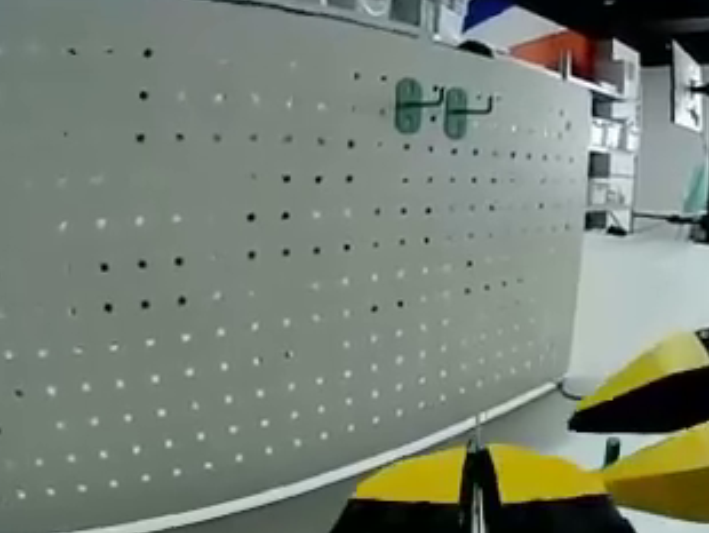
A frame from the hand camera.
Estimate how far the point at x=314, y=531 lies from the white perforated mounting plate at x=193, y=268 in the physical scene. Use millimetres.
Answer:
212 mm
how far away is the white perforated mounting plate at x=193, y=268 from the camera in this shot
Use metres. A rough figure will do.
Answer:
0.31 m
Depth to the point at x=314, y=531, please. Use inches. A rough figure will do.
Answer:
13 in
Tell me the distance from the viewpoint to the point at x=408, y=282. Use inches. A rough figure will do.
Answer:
16 in
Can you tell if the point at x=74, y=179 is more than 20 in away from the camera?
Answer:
no
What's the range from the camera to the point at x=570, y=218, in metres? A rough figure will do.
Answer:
0.51 m
